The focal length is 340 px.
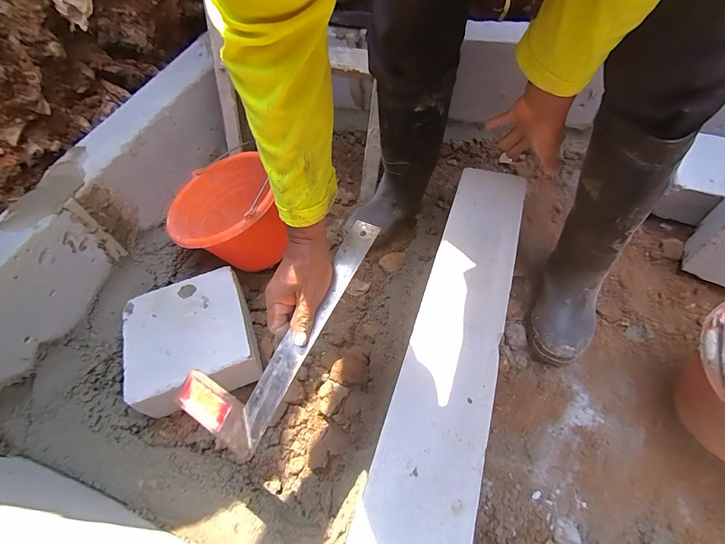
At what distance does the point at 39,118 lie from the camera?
2.088 feet

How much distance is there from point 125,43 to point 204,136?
245 millimetres

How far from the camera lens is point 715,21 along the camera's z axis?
298 mm

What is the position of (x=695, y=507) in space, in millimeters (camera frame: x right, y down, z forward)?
(465, 329, 475)

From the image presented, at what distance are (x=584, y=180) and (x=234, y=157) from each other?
0.665 metres

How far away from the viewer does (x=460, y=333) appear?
0.395m

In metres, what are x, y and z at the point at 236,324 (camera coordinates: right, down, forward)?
(-0.211, 0.088, 0.571)

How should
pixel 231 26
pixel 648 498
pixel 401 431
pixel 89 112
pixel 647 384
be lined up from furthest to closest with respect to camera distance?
1. pixel 89 112
2. pixel 647 384
3. pixel 648 498
4. pixel 401 431
5. pixel 231 26

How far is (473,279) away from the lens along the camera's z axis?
1.438 feet

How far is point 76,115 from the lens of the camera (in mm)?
694

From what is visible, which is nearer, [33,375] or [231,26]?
[231,26]

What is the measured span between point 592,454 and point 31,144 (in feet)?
3.574

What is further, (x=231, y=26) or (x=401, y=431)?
(x=401, y=431)

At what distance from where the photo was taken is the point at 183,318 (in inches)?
23.00

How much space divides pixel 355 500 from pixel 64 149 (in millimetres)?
819

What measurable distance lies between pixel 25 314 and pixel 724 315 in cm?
102.4

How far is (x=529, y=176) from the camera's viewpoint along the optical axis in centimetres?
81.9

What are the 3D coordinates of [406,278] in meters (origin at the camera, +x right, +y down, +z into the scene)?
(0.091, 0.013, 0.698)

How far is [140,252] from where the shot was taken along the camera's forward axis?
72.3cm

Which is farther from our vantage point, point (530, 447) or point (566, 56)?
point (530, 447)

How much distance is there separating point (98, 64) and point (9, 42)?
16.3cm

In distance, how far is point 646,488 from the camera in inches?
19.47

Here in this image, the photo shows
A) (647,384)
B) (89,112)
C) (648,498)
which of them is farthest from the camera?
(89,112)
